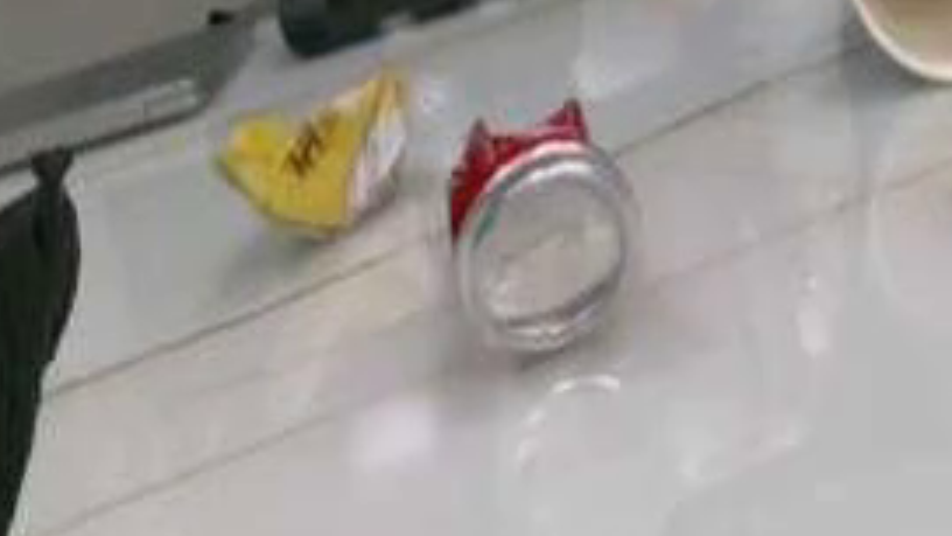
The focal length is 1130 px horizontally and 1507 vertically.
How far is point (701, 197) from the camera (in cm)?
43.8
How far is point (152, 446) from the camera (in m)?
0.400
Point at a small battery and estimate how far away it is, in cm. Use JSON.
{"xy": [540, 201], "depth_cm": 33.9}
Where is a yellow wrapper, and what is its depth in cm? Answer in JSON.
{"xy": [316, 173], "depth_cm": 49.6}
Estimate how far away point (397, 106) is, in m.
0.519
